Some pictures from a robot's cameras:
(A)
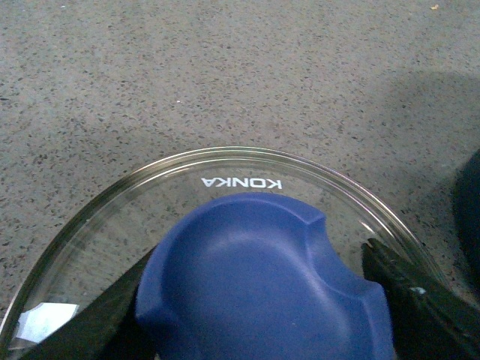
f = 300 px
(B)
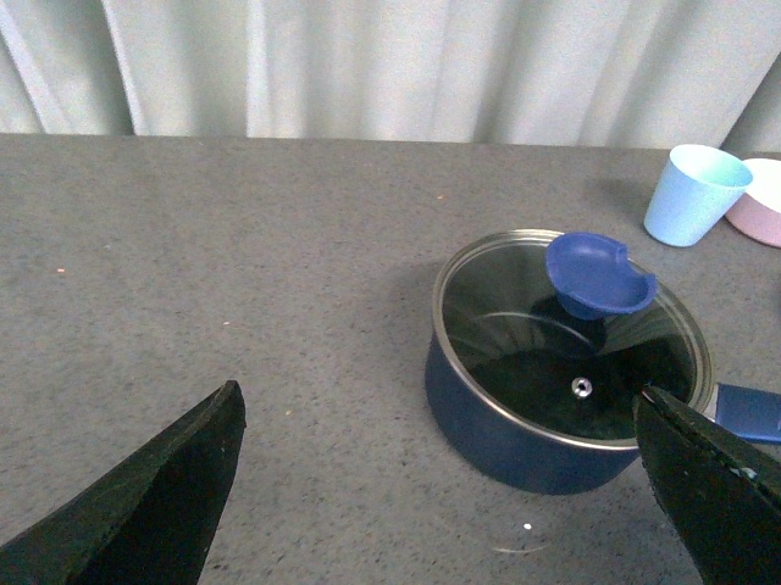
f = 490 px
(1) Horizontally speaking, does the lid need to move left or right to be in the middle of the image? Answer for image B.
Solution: left
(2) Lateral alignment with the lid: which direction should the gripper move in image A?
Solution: left
